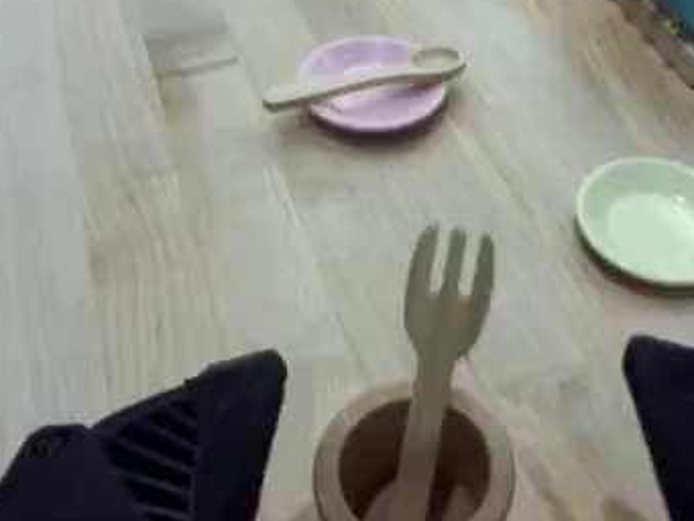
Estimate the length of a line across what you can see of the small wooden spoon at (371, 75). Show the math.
Real size ≈ 10.9 cm
Opposite edges: (265, 94), (464, 59)
Apparent size = √((464 − 265)² + (94 − 59)²) = 202 px
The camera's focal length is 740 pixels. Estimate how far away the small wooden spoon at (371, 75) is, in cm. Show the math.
Distance = focal length × real size ÷ apparent size = 740 × 10.9 ÷ 202 = 39.9 cm
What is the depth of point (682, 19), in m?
0.42
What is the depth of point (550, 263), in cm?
34.0
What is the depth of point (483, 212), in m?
0.36
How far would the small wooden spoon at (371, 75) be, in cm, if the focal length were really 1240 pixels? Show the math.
Distance = focal length × real size ÷ apparent size = 1240 × 10.9 ÷ 202 = 66.9 cm
